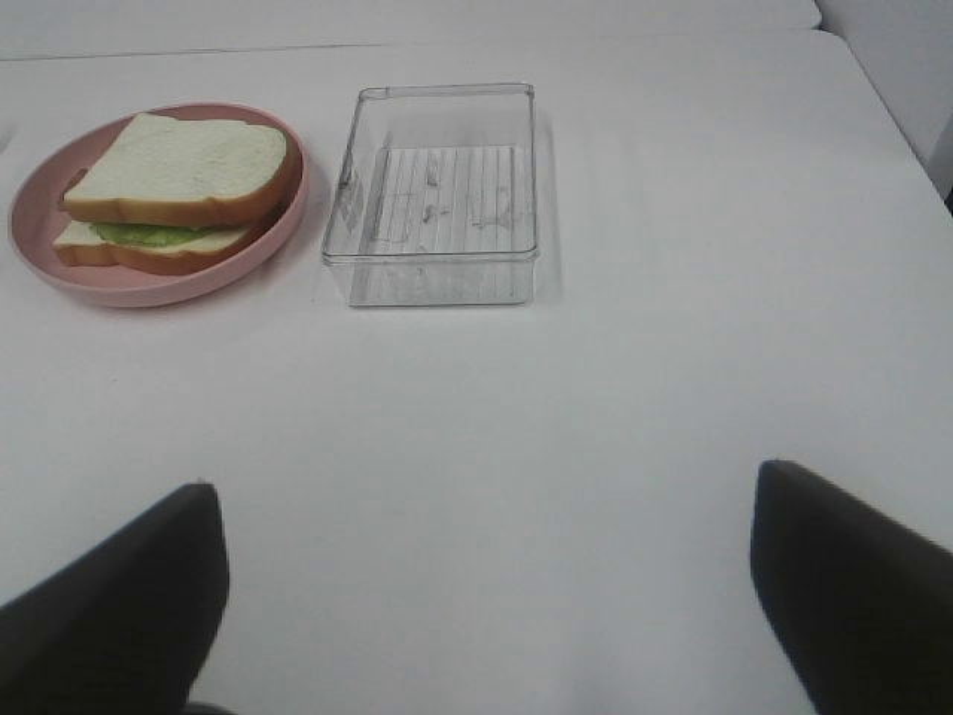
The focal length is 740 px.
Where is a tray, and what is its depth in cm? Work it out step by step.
Pixel: (435, 195)
Opposite edges: (334, 195), (535, 195)
Apparent size = 535 − 334 = 201 px
Physical size ≈ 14.7 cm
Depth = focal length × physical size ÷ apparent size = 740 × 14.7 ÷ 201 = 54.1 cm
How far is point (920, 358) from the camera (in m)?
0.431
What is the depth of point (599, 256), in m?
0.501
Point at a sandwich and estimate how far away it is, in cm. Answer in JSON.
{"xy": [176, 185], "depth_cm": 48.8}
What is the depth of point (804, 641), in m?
0.105
